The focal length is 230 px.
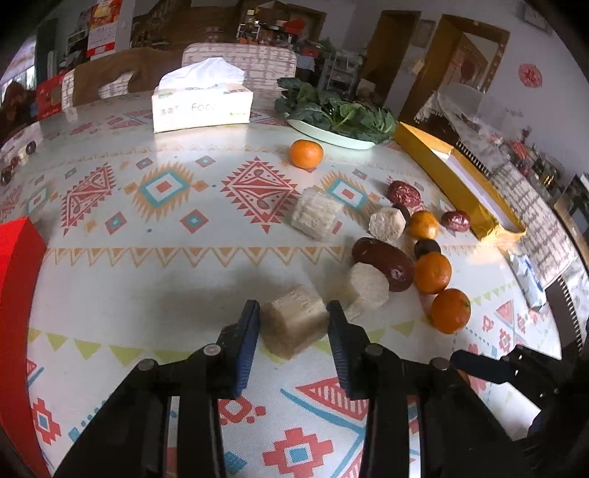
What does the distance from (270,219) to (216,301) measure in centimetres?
8.0

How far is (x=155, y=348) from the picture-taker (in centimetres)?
9.8

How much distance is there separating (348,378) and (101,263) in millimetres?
165

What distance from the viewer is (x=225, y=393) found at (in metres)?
0.062

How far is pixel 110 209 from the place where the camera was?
14.5 centimetres

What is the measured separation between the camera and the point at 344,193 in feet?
0.740

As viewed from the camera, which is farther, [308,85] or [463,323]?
[308,85]

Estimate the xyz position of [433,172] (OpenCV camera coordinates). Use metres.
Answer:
(0.247, -0.133, 0.327)

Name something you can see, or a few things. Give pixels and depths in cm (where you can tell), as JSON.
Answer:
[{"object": "red box", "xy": [18, 257]}, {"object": "lone tangerine", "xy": [306, 153], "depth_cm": 21.7}, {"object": "patterned tablecloth", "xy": [147, 265], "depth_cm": 12.7}, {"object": "pale beige chunk", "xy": [293, 324], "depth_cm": 9.7}, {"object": "gold box", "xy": [459, 180], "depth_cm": 27.3}, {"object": "tissue box", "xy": [202, 107], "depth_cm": 23.2}]

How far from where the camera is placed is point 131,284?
0.116 meters

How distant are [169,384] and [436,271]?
0.179 meters

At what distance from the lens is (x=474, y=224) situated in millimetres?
260

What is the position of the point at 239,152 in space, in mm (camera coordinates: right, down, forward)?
(-60, -106, 232)

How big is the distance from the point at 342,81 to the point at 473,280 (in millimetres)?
3885

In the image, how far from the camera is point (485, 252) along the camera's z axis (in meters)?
0.242

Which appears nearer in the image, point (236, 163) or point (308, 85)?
point (236, 163)

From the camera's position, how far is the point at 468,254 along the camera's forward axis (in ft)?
0.730

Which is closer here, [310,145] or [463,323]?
[463,323]
